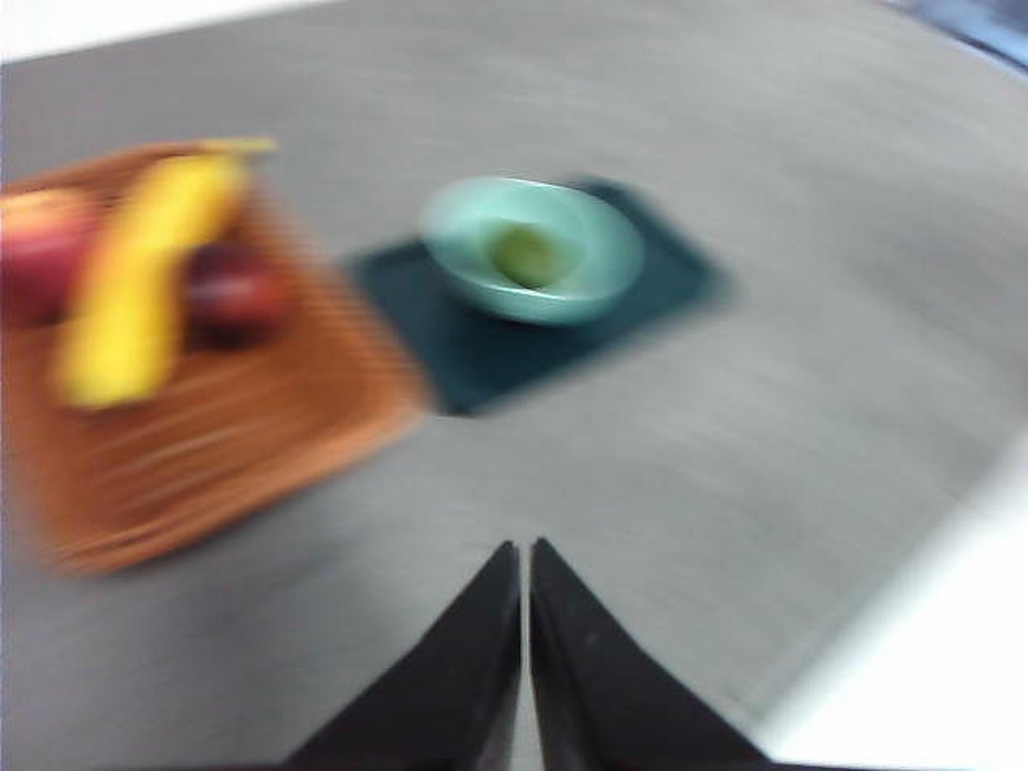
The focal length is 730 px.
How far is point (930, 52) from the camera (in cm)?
89.5
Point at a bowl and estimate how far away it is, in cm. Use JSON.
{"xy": [466, 216], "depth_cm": 53.7}
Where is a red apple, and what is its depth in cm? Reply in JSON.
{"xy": [233, 289], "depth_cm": 43.8}
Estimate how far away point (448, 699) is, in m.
0.076
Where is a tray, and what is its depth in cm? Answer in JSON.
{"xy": [130, 482], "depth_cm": 41.2}
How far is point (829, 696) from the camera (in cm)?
39.1
